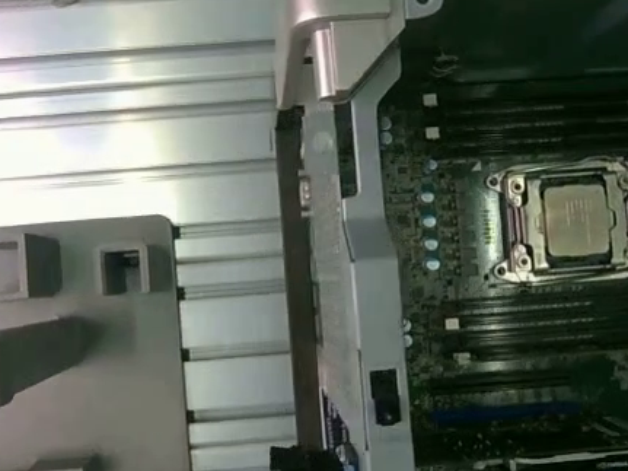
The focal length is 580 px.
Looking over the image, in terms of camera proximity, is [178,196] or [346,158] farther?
[178,196]

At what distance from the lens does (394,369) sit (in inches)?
8.15

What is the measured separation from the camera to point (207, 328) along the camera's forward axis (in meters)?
0.366

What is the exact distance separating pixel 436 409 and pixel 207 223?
0.184 metres

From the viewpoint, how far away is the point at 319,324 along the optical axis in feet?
1.061

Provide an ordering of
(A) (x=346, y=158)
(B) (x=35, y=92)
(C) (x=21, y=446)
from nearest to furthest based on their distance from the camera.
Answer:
1. (A) (x=346, y=158)
2. (C) (x=21, y=446)
3. (B) (x=35, y=92)

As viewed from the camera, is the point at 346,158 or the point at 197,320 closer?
the point at 346,158

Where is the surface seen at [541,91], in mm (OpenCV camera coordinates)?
(143, -91, 378)

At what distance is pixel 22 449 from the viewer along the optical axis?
1.122 ft

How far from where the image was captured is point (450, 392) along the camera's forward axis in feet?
1.177

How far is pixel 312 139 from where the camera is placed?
302 millimetres

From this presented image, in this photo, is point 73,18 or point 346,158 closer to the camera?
point 346,158

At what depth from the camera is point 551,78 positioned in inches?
14.89

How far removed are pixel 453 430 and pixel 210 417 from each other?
0.489 ft

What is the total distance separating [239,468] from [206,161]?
199mm

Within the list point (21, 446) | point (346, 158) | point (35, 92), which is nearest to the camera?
point (346, 158)

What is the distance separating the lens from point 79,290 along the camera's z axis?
354 mm

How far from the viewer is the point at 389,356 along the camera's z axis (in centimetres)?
20.7

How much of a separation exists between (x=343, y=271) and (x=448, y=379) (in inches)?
6.68

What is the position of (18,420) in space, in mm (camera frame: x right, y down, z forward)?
(-185, 116, 343)

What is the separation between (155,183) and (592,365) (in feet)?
0.982

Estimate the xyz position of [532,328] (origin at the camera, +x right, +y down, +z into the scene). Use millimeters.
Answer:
(135, 58, 367)

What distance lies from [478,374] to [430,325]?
4.2cm
